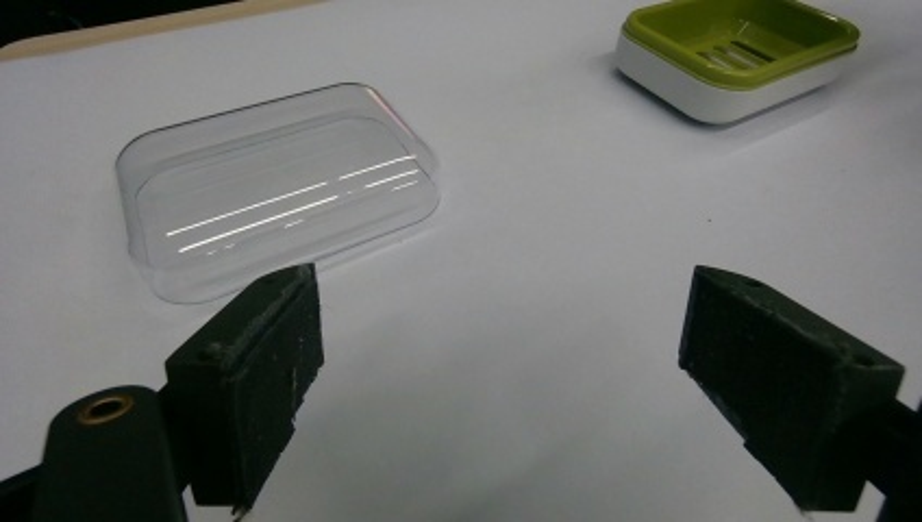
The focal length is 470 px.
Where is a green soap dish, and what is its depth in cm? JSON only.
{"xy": [718, 75], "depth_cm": 25.0}
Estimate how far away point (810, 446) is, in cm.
6.9
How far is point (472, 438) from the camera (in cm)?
15.6
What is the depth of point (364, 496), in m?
0.14
